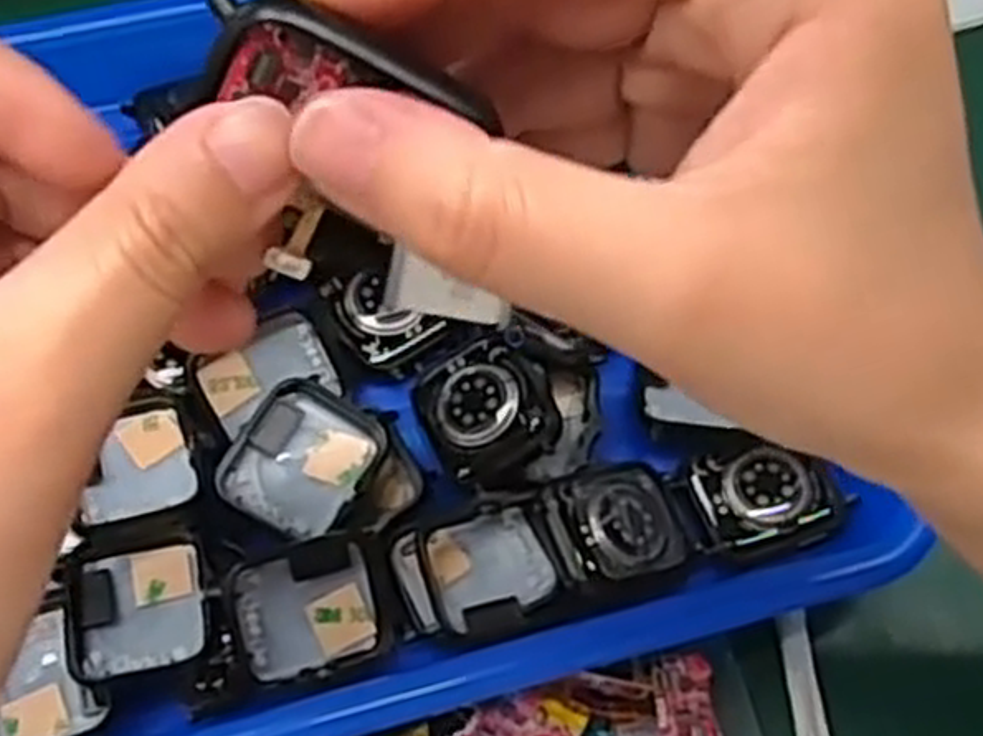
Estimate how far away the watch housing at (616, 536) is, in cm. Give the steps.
Edges: (557, 557), (680, 515)
Physical size ≈ 3.5 cm
Apparent size = sqrt((680 - 557)^2 + (557 - 515)^2) = 130 px
Focal length ≈ 1210 px
Depth = focal length * physical size / apparent size = 1210 * 3.5 / 130 = 32.6 cm
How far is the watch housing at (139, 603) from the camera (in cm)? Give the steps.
Edges: (71, 625), (207, 601)
Physical size ≈ 3.6 cm
Apparent size = sqrt((207 - 71)^2 + (625 - 601)^2) = 138 px
Depth = focal length * physical size / apparent size = 1210 * 3.6 / 138 = 31.6 cm
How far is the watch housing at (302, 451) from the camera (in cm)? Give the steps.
Edges: (338, 396), (261, 523)
Physical size ≈ 4.1 cm
Apparent size = sqrt((338 - 261)^2 + (523 - 396)^2) = 149 px
Depth = focal length * physical size / apparent size = 1210 * 4.1 / 149 = 33.3 cm
